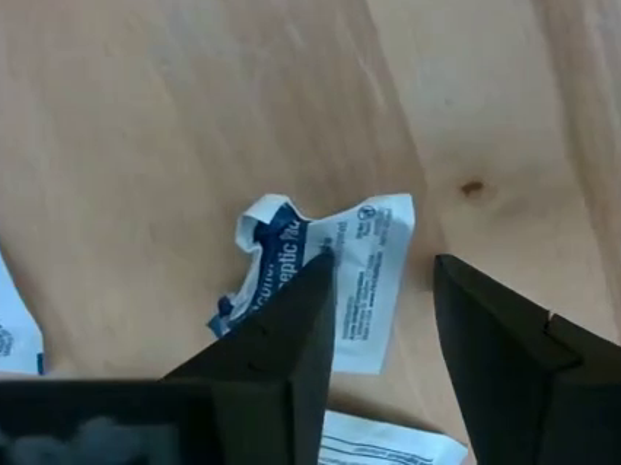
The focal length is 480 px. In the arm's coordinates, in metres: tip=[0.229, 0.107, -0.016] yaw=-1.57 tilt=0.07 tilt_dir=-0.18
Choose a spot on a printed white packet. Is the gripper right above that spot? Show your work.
Printed white packet: at (366, 232)
Going straight down, the gripper lands at: (395, 277)
Error right in the image ≈ -0.007 m
Error up in the image ≈ 0.012 m
Image right, in the arm's axes = (cos(yaw), sin(yaw)) = (cos(-1.57), sin(-1.57)) = (0.001, -1.000)
Image up, in the arm's axes = (-sin(yaw), cos(yaw)) = (1.000, 0.001)
Move = error right * image right + error up * image up = -0.007 * (0.001, -1.000) + 0.012 * (1.000, 0.001) = (0.012, 0.007) m
New position = tip + move = (0.229, 0.107) + (0.012, 0.007) = (0.241, 0.114) m
Length of the move = sqrt(0.012^2 + 0.007^2) = 0.014 m
Lined up (within 0.02 m)? 0.014 < 0.02, so yes
